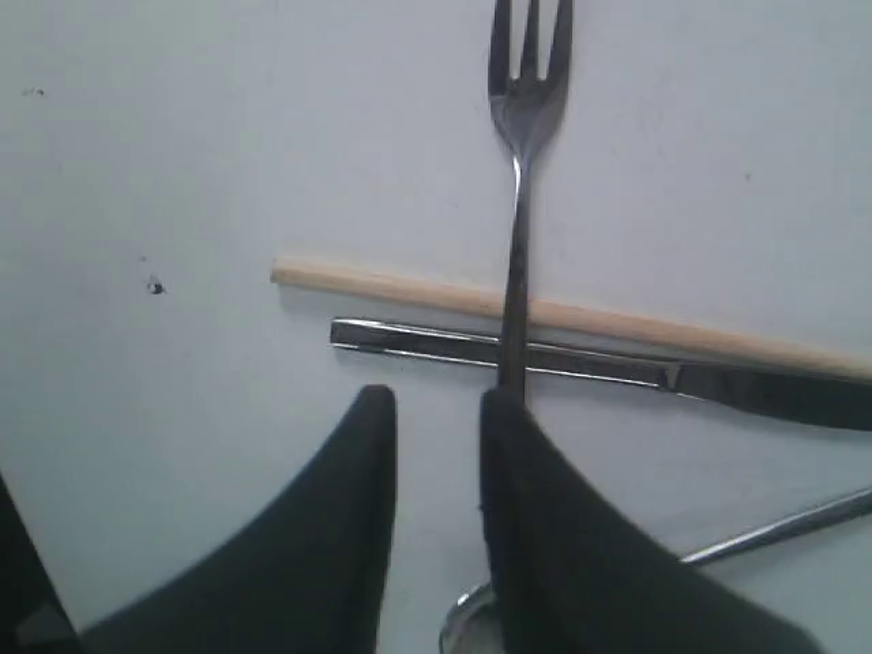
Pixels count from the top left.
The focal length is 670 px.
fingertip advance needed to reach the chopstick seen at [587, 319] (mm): 104
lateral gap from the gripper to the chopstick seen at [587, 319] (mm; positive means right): +53
